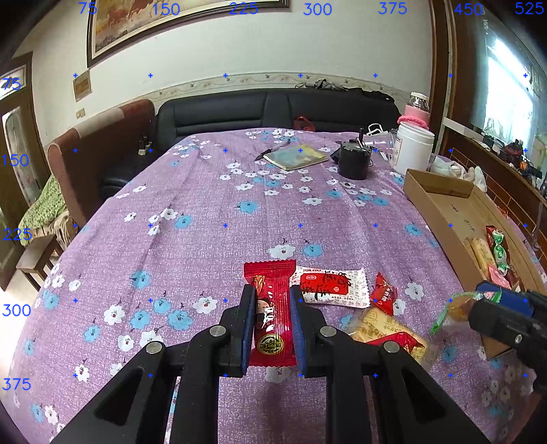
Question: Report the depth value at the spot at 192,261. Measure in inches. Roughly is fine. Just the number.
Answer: 8

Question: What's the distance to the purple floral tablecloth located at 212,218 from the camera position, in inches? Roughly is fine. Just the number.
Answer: 10

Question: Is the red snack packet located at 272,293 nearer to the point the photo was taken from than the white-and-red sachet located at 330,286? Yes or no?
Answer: yes

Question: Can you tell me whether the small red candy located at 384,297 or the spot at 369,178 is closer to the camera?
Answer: small red candy located at 384,297

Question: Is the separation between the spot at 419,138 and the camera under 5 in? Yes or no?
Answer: no

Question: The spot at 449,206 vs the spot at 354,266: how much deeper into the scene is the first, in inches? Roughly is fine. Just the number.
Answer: 3

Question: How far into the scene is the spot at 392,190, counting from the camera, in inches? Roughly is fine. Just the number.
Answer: 12

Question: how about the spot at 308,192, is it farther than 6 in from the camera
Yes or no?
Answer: yes

